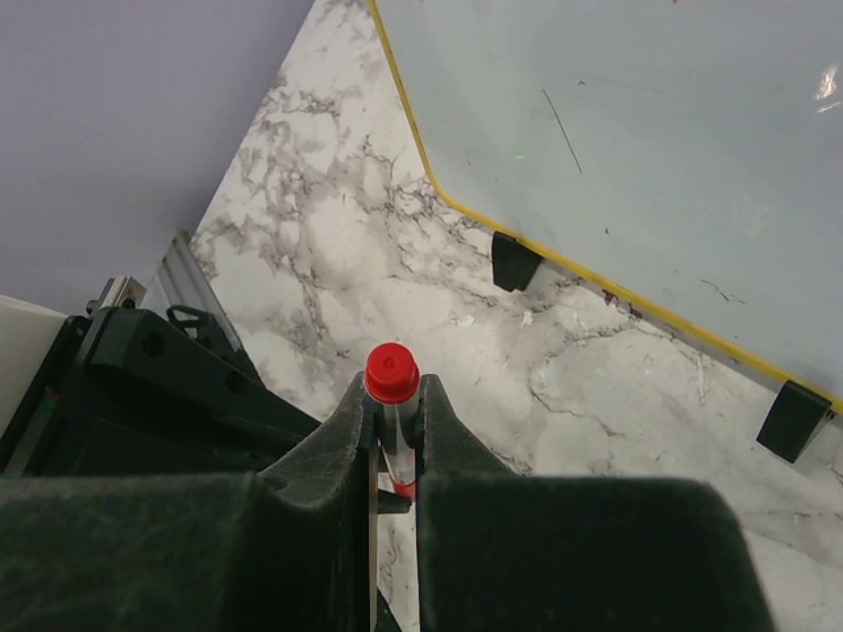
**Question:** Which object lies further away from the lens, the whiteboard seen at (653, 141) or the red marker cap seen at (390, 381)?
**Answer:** whiteboard

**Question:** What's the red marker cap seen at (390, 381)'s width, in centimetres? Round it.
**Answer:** 1

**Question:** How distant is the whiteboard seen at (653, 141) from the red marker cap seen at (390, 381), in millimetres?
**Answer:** 115

